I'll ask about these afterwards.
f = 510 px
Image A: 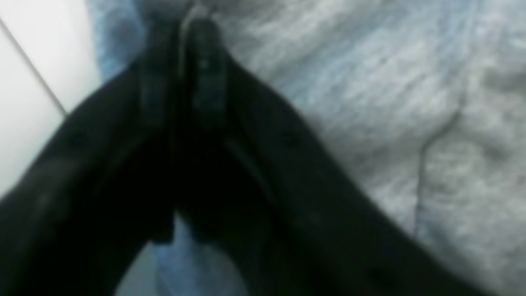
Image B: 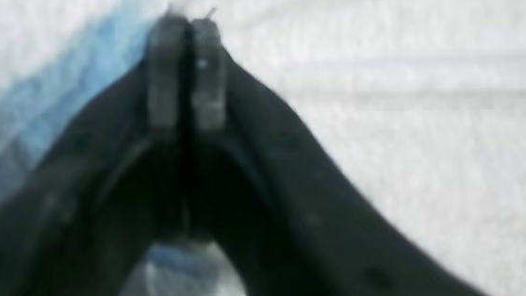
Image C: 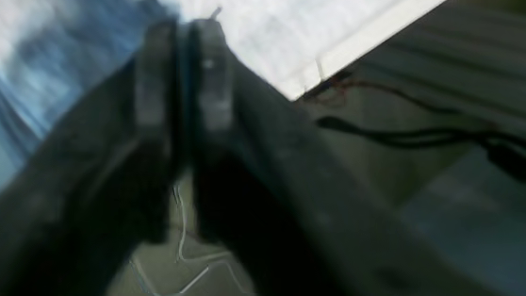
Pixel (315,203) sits 7.1 cm from the camera.
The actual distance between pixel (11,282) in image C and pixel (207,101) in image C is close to 4.3 cm.
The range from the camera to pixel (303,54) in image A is 12.4 cm.
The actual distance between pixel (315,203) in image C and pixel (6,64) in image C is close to 9.1 cm.
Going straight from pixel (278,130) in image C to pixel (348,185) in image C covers 1.5 cm.
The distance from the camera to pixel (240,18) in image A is 12.0 cm.
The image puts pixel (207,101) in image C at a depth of 8.7 cm.
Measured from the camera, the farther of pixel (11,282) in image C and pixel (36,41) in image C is pixel (36,41) in image C.
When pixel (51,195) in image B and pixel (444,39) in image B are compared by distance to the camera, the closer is pixel (51,195) in image B.
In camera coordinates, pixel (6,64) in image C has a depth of 12.0 cm.
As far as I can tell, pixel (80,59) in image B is 12.7 cm from the camera.
